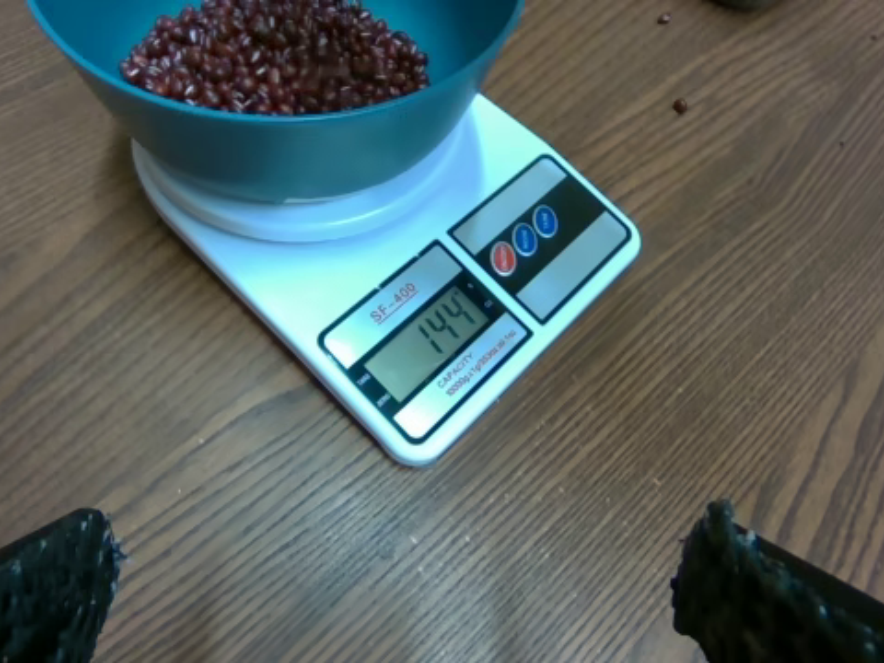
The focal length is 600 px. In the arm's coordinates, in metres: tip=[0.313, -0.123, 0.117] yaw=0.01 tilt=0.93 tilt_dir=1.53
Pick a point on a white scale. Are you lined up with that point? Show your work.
White scale: pixel (420, 279)
Going straight down, the gripper lands at: (380, 596)
Offset right in the picture ~ 0.012 m
Offset up in the picture ~ 0.116 m
Picture right, in the arm's axes = (cos(yaw), sin(yaw)) = (cos(0.01), sin(0.01)) = (1.000, 0.010)
Picture up, in the arm's axes = (-sin(yaw), cos(yaw)) = (-0.010, 1.000)
Move = offset right * picture right + offset up * picture up = 0.012 * (1.000, 0.010) + 0.116 * (-0.010, 1.000) = (0.011, 0.116) m
New position = tip + move = (0.313, -0.123) + (0.011, 0.116) = (0.324, -0.007) m
Distance to move = sqrt(0.011**2 + 0.116**2) = 0.117 m
Lined up (within 0.02 m)? 0.117 >= 0.02, so no
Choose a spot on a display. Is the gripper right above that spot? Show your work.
Display: pixel (446, 325)
Going straight down, the gripper lands at: (380, 596)
Offset right in the picture ~ 0.022 m
Offset up in the picture ~ 0.097 m
Picture right, in the arm's axes = (cos(yaw), sin(yaw)) = (cos(0.01), sin(0.01)) = (1.000, 0.010)
Picture up, in the arm's axes = (-sin(yaw), cos(yaw)) = (-0.010, 1.000)
Move = offset right * picture right + offset up * picture up = 0.022 * (1.000, 0.010) + 0.097 * (-0.010, 1.000) = (0.021, 0.097) m
New position = tip + move = (0.313, -0.123) + (0.021, 0.097) = (0.334, -0.026) m
Distance to move = sqrt(0.021**2 + 0.097**2) = 0.099 m
Lined up (within 0.02 m)? 0.099 >= 0.02, so no
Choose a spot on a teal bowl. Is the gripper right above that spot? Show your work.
Teal bowl: pixel (306, 157)
Going straight down, the gripper lands at: (380, 596)
Offset right in the picture ~ -0.029 m
Offset up in the picture ~ 0.118 m
Picture right, in the arm's axes = (cos(yaw), sin(yaw)) = (cos(0.01), sin(0.01)) = (1.000, 0.010)
Picture up, in the arm's axes = (-sin(yaw), cos(yaw)) = (-0.010, 1.000)
Move = offset right * picture right + offset up * picture up = -0.029 * (1.000, 0.010) + 0.118 * (-0.010, 1.000) = (-0.030, 0.118) m
New position = tip + move = (0.313, -0.123) + (-0.030, 0.118) = (0.283, -0.005) m
Distance to move = sqrt((-0.030)**2 + 0.118**2) = 0.122 m
Lined up (within 0.02 m)? 0.122 >= 0.02, so no
